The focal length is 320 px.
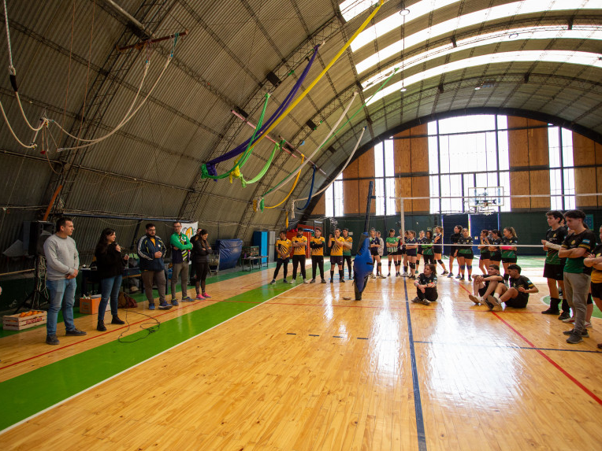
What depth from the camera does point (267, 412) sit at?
2554 millimetres

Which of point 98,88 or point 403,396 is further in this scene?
point 98,88

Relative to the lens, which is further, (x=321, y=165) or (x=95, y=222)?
(x=321, y=165)

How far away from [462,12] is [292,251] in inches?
439

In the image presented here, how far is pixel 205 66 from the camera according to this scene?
31.7ft

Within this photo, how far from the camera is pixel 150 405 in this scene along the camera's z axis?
8.73 feet

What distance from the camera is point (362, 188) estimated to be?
72.6 feet

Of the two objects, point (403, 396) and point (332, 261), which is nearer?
point (403, 396)

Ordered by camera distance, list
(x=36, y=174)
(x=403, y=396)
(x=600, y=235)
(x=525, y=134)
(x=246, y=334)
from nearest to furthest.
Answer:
(x=403, y=396) < (x=600, y=235) < (x=246, y=334) < (x=36, y=174) < (x=525, y=134)

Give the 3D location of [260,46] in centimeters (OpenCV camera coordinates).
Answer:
(-130, -572, 1030)

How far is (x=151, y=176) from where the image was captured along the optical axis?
35.0 feet

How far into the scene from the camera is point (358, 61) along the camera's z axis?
13.7m

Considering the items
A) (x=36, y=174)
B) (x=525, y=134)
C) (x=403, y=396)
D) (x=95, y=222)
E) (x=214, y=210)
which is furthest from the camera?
(x=525, y=134)

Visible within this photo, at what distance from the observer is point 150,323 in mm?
5290

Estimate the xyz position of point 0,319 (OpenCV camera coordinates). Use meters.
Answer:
(-5.52, 1.72, 5.81)

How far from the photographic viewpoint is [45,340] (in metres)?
4.43

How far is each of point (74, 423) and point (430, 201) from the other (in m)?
21.5

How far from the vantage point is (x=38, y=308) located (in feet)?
20.8

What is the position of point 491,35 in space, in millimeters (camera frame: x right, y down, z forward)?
(8125, -8157, 14071)

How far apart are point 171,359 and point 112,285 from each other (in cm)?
206

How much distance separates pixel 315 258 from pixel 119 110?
264 inches

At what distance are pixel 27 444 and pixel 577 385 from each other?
175 inches

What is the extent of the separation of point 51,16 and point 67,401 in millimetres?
7258
